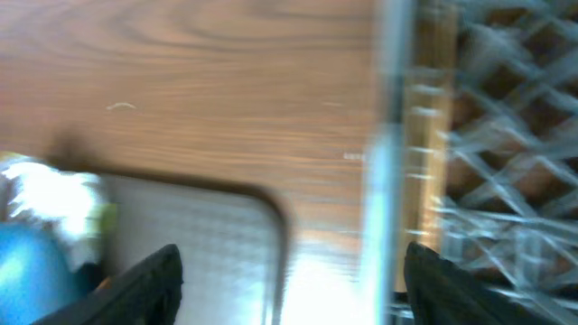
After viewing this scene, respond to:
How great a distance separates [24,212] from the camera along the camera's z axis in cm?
36.2

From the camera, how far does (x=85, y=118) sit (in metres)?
0.380

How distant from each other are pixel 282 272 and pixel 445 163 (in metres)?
0.176

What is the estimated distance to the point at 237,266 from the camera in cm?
29.8

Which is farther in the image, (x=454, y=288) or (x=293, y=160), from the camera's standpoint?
(x=293, y=160)

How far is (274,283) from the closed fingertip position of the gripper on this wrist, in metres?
0.208

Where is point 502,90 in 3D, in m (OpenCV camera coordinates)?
(0.173, -0.057, 0.233)

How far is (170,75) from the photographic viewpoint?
1.117ft

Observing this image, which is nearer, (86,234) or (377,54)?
(377,54)

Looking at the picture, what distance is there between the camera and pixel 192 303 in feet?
1.020

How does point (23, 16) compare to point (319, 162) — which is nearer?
point (319, 162)

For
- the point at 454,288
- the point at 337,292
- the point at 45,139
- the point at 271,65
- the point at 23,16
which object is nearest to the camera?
the point at 454,288

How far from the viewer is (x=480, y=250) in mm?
219

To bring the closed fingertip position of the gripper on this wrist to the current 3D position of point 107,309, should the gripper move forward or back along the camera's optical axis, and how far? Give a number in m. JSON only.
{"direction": "back", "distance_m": 0.036}

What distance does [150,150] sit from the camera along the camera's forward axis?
343 mm

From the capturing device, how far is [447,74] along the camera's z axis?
0.242 m

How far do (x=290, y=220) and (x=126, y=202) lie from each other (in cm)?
20.3

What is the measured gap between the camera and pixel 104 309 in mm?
58

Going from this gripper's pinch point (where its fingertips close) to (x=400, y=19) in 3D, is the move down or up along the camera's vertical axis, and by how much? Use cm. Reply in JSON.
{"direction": "up", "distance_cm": 12.1}

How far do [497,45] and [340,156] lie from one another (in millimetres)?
154

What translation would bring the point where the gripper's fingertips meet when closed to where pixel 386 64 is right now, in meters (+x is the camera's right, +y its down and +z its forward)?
(0.060, -0.092, 0.078)

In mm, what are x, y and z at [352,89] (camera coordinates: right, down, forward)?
(62, -67, 274)

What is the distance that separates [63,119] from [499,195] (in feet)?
1.646

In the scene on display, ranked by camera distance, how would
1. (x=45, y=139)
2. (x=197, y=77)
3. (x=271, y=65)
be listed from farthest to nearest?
(x=45, y=139) > (x=197, y=77) > (x=271, y=65)

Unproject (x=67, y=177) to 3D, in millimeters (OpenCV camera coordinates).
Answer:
(-259, 19, 344)

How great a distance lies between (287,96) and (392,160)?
153 mm

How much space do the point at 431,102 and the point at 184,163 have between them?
0.254 meters
